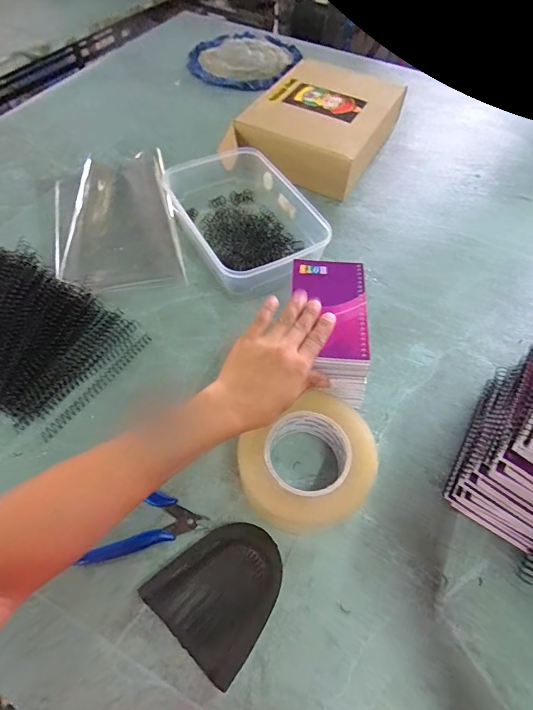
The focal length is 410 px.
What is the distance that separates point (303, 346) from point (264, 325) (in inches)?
1.64

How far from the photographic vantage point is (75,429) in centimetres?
44.2

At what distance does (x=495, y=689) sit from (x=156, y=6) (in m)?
2.301

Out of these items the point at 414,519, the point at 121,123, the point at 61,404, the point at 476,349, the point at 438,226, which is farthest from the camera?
the point at 121,123

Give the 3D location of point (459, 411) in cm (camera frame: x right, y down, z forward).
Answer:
(22.2, 6.5, 46.6)

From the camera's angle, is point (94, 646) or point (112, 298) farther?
point (112, 298)

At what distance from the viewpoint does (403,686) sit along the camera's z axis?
33.0 cm

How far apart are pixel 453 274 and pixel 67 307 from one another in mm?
534

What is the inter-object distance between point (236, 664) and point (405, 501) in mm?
208

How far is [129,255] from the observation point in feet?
1.911

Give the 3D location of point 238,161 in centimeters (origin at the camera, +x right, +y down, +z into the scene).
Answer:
(-4.6, -31.8, 66.4)

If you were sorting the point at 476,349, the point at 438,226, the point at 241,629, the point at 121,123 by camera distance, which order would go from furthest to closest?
the point at 121,123, the point at 438,226, the point at 476,349, the point at 241,629

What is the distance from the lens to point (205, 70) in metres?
0.929

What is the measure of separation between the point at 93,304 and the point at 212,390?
262 millimetres

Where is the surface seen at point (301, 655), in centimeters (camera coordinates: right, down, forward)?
(2.9, 25.2, 33.9)

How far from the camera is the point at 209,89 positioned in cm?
87.9

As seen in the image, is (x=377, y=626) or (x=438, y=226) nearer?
(x=377, y=626)

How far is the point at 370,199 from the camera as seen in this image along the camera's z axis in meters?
0.684

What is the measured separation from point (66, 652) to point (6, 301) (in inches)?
13.51

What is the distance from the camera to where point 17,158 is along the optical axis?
69.1cm

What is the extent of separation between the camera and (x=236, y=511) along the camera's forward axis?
15.65 inches

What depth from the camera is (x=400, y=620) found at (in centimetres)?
35.4

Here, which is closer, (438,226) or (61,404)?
(61,404)
